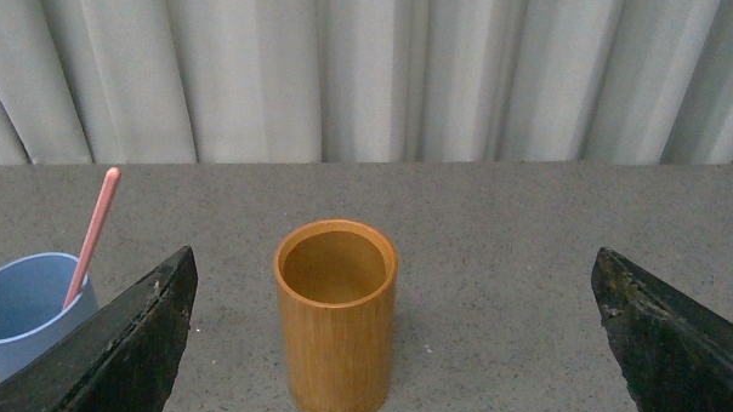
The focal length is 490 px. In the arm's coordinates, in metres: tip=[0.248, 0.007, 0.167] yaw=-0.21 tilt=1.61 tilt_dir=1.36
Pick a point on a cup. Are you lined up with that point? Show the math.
Cup: at (17, 312)
Going straight down, the gripper lands: below the image
Gap right in the image ≈ -0.252 m
Gap up in the image ≈ 0.174 m
Image right, in the arm's axes = (cos(yaw), sin(yaw)) = (cos(-0.21), sin(-0.21)) = (0.978, -0.208)
Image up, in the arm's axes = (-sin(yaw), cos(yaw)) = (0.208, 0.978)
Move = gap right * image right + gap up * image up = -0.252 * (0.978, -0.208) + 0.174 * (0.208, 0.978) = (-0.210, 0.223) m
Target = tip + move = (0.248, 0.007) + (-0.210, 0.223) = (0.038, 0.230) m
Length of the move = sqrt((-0.210)^2 + 0.223^2) = 0.306 m
Lined up (within 0.02 m)? 0.306 >= 0.02, so no
